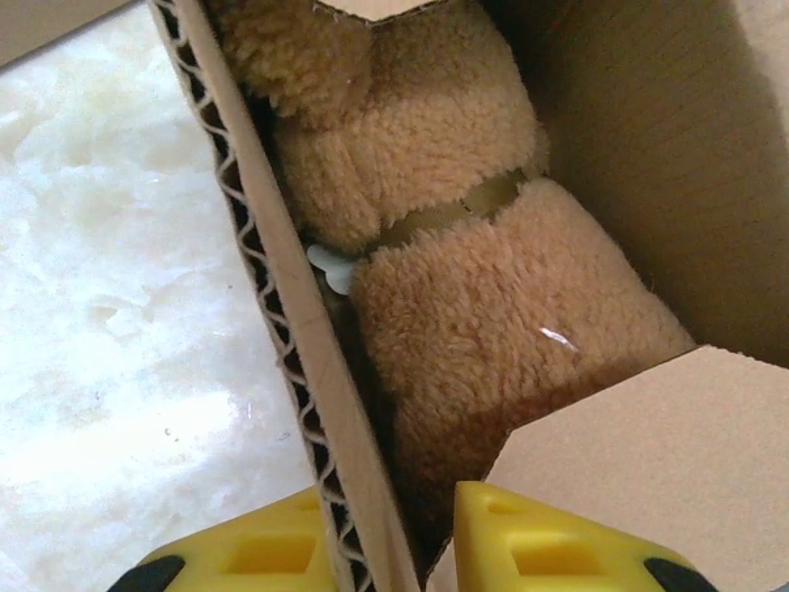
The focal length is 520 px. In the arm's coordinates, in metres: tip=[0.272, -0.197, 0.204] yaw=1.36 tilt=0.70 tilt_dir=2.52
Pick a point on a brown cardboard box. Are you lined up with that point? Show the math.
Brown cardboard box: at (689, 116)
Going straight down, the gripper lands at: (297, 440)
Gap right in the picture ≈ 0.090 m
Gap up in the picture ≈ 0.103 m
Picture right, in the arm's axes = (cos(yaw), sin(yaw)) = (cos(1.36), sin(1.36)) = (0.209, 0.978)
Picture up, in the arm's axes = (-sin(yaw), cos(yaw)) = (-0.978, 0.209)
Move = gap right × picture right + gap up × picture up = 0.090 × (0.209, 0.978) + 0.103 × (-0.978, 0.209) = (-0.082, 0.110) m
Target = tip + move = (0.272, -0.197) + (-0.082, 0.110) = (0.190, -0.087) m
Length of the move = √((-0.082)² + 0.110²) = 0.137 m
Lined up (within 0.02 m)? 0.137 ≥ 0.02, so no
